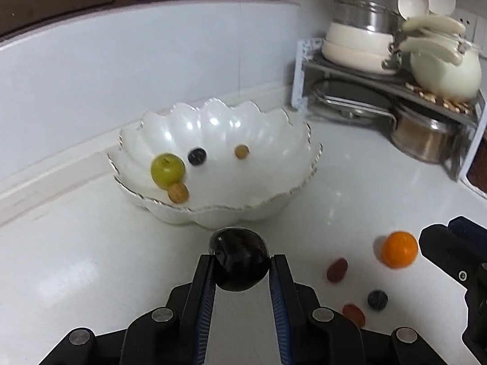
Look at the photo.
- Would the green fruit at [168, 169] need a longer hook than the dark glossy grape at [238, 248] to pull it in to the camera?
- yes
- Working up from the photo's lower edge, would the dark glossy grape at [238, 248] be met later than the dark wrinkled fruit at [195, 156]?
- no
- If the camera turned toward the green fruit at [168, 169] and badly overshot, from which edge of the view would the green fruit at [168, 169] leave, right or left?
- right
